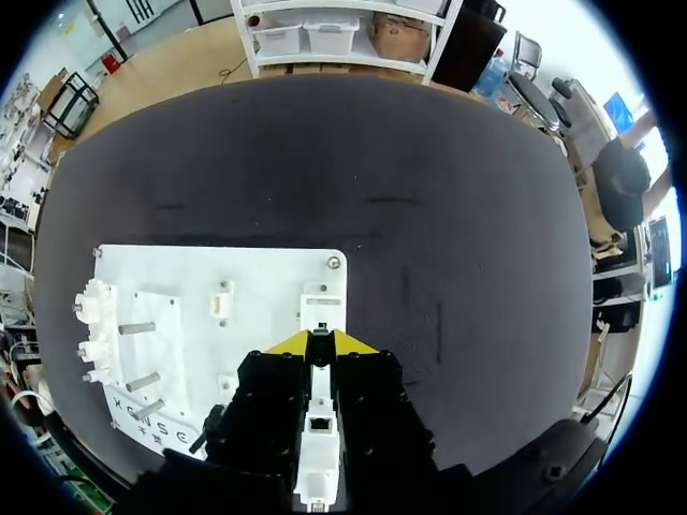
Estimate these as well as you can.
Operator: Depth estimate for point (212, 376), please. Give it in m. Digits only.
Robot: 0.150
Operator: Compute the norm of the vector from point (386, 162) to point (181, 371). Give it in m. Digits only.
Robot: 0.265
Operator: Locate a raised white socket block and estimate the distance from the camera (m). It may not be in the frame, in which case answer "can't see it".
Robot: (323, 306), 0.143 m
